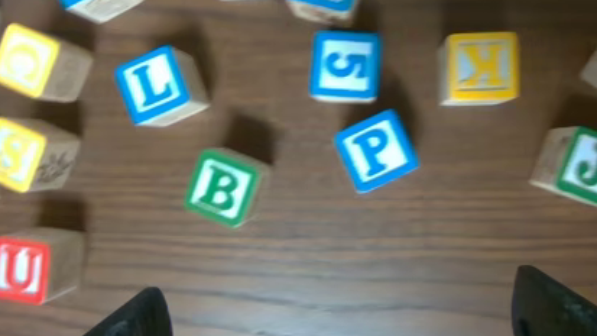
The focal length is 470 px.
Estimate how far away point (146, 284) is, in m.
0.258
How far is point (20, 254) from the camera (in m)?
0.233
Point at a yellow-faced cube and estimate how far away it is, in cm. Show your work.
Position in the image: (480, 76)
Endpoints: (442, 70), (518, 67)
Apparent span = sqrt((518 - 442)**2 + (70 - 67)**2) = 76 px
Physical span ~ 3.4 cm
Depth = focal length * physical span / apparent span = 470 * 3.4 / 76 = 21.0 cm
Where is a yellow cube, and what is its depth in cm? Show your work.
Position in the image: (39, 67)
Endpoints: (29, 96), (51, 38)
Apparent span = sqrt((51 - 29)**2 + (96 - 38)**2) = 62 px
Physical span ~ 3.1 cm
Depth = focal length * physical span / apparent span = 470 * 3.1 / 62 = 23.5 cm
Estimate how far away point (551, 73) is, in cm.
23.8
